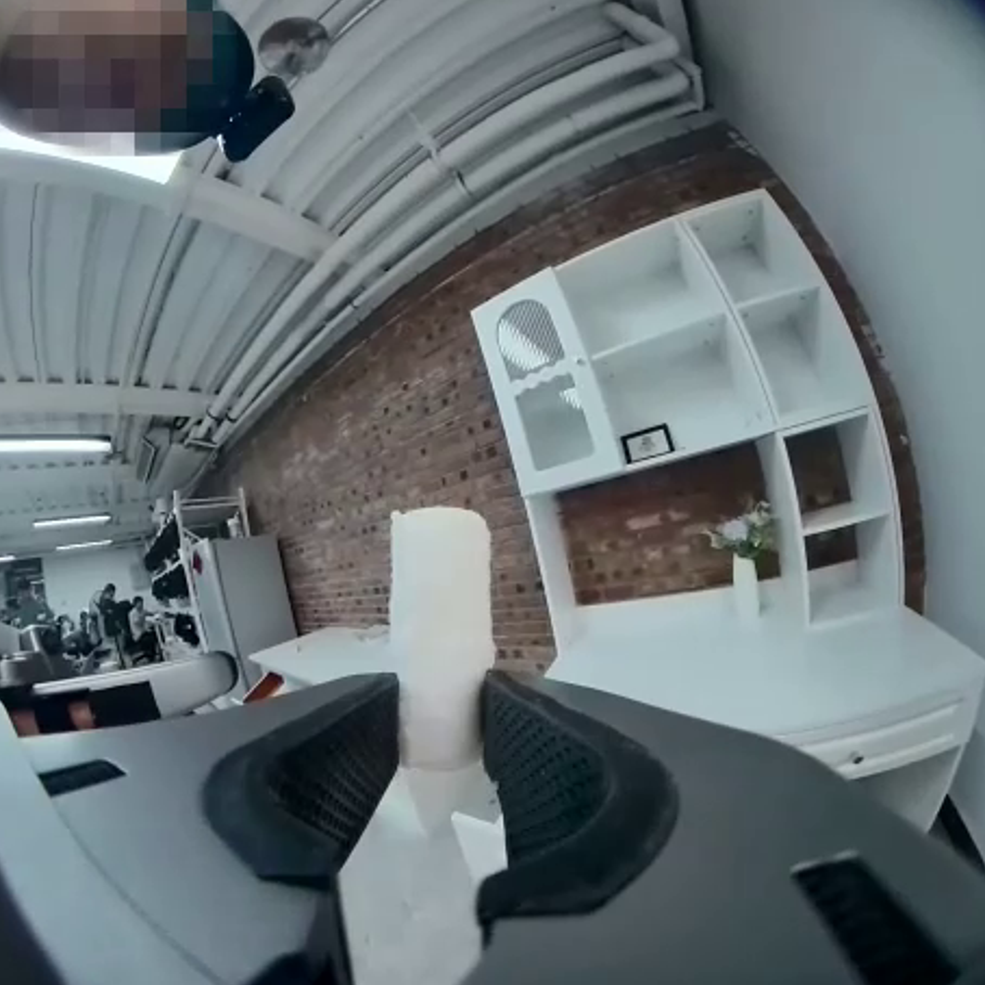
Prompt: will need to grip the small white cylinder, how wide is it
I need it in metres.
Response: Approximately 0.032 m.

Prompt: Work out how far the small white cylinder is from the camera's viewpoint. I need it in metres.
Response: Approximately 0.098 m.

